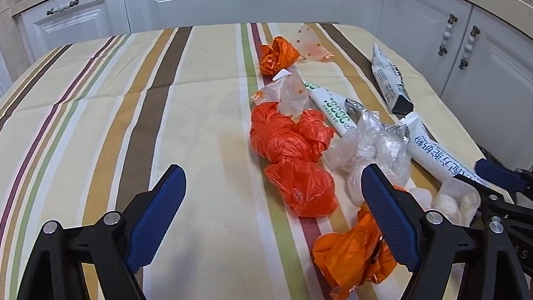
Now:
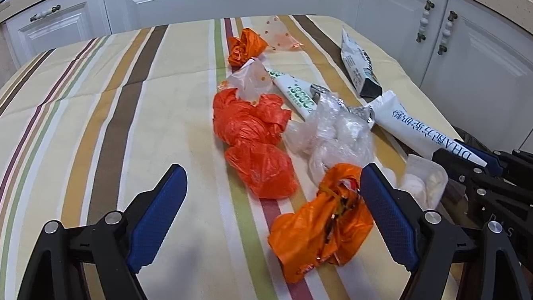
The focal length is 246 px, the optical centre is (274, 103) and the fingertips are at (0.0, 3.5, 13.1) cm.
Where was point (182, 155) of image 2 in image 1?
[215, 168]
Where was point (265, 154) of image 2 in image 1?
[309, 173]
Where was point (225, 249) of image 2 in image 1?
[263, 266]
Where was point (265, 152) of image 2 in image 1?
[310, 170]
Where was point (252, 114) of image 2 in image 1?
[295, 131]
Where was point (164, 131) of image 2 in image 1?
[195, 141]
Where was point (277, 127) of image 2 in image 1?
[321, 145]
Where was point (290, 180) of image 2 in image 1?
[332, 199]
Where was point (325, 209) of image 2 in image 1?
[375, 232]
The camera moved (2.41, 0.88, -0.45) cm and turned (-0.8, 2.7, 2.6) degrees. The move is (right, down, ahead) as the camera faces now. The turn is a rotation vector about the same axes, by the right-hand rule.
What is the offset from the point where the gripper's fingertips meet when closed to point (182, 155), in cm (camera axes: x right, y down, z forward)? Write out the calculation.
Match in image 1: (215, 168)
Lens distortion: too large to triangulate
Depth by eye ≈ 19.9 cm
Right of the camera ≈ -8.0 cm
Down from the camera ≈ 4.5 cm
Offset = (right, down, depth) - fingertips = (-8.0, 4.5, 19.9) - (0.0, 3.5, 13.1) = (-8.0, 1.0, 6.8) cm
Between the fingers? no
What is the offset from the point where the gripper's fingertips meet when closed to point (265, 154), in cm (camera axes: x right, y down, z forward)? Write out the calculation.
Match in image 1: (309, 173)
Lens distortion: small
With the camera's turn undone = (309, 173) rotated by (0.8, -2.7, -2.6) degrees = (300, 168)
Parallax in x = 300 - 265 = 35 px
Pixels from centre = 300 - 274 = 26 px
Depth = (focal length × move right - pixels from centre × move ahead) / parallax = (246 × 2.41 - 26 × (-0.45)) / 35 = (592.86 - (-11.7)) / 35 = 604.56 / 35 = 17.3 cm
Right of the camera = (x - centre x) × depth / focal length = (265 - 274) × 17.3 / 246 = -0.6 cm
Down from the camera = (y - centre y) × depth / focal length = (154 - 103) × 17.3 / 246 = 3.6 cm
Offset = (right, down, depth) - fingertips = (-0.6, 3.6, 17.3) - (0.0, 3.5, 13.1) = (-0.6, 0.1, 4.2) cm
Between the fingers? no
